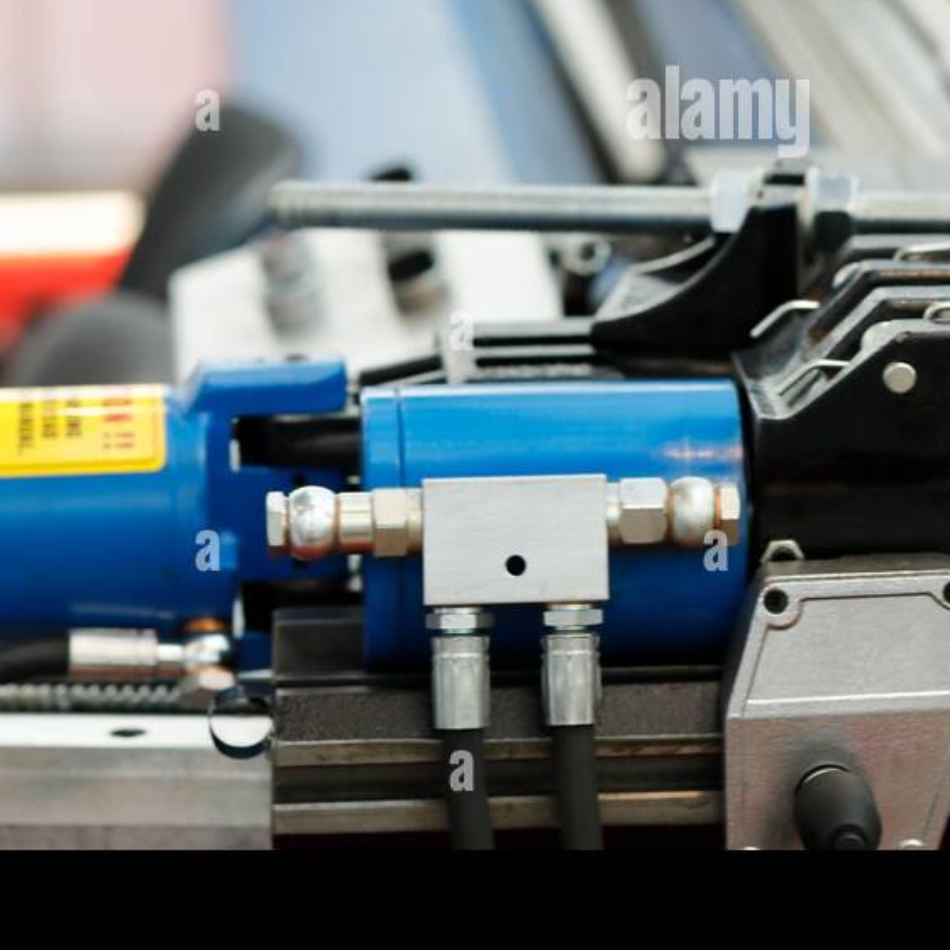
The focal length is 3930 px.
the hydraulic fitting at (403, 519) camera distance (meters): 1.32
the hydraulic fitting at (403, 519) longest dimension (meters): 0.16
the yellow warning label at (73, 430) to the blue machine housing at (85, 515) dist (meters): 0.03
